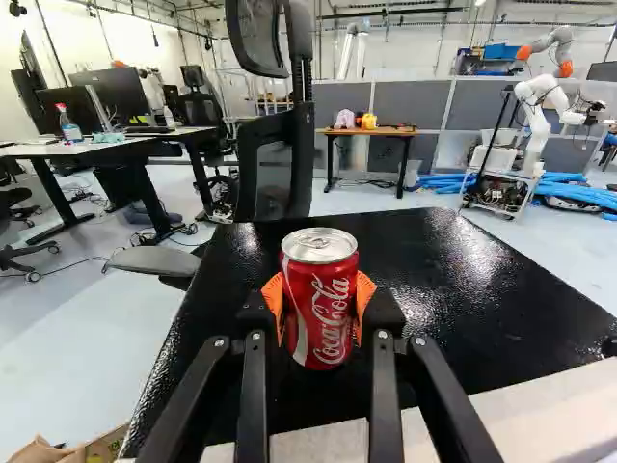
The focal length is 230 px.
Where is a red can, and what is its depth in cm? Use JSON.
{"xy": [318, 256], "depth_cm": 15.1}
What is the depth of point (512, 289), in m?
0.278
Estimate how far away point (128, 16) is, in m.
5.245
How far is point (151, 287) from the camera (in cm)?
144.3
